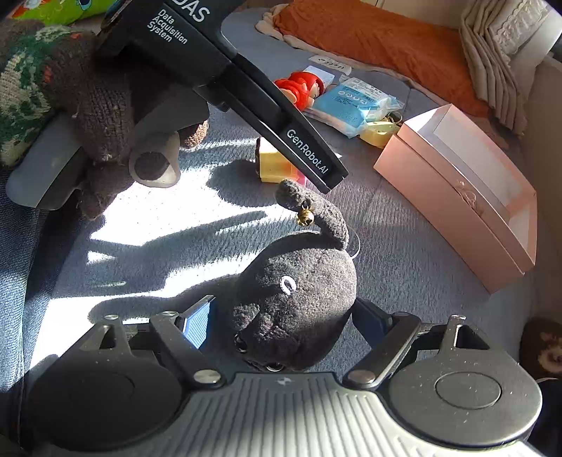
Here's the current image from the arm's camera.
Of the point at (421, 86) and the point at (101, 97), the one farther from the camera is the point at (421, 86).
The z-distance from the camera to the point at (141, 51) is 69 millimetres.
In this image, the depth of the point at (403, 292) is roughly 207 millimetres.
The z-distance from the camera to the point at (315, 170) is 129 millimetres.
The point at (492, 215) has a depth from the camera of 192 millimetres.
